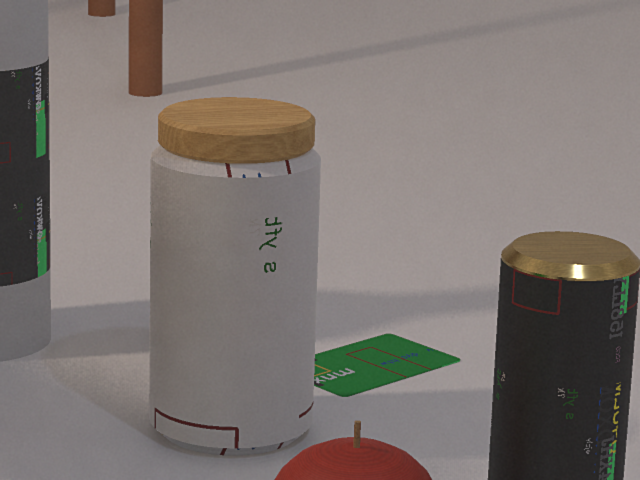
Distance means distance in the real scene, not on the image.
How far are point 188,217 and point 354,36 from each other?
107.3cm

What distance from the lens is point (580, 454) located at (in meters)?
0.741

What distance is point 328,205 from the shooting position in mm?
1301

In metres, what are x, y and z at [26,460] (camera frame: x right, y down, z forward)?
(-0.131, 0.098, 0.871)

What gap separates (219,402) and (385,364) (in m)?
0.155

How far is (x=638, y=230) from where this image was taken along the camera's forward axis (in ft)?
4.152

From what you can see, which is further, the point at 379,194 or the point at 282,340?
the point at 379,194

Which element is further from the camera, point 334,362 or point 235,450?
point 334,362

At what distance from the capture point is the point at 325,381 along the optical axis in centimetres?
97.7

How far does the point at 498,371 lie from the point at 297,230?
145 mm

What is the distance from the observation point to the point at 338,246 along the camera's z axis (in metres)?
1.209

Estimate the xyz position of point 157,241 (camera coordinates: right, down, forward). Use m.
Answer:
(-0.072, 0.001, 0.870)

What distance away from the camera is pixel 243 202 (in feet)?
2.771

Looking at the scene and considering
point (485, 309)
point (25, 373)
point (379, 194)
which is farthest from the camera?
point (379, 194)

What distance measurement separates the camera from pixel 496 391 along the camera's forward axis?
2.478 feet

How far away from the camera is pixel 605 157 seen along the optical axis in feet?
4.775

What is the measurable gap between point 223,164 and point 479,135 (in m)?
0.689

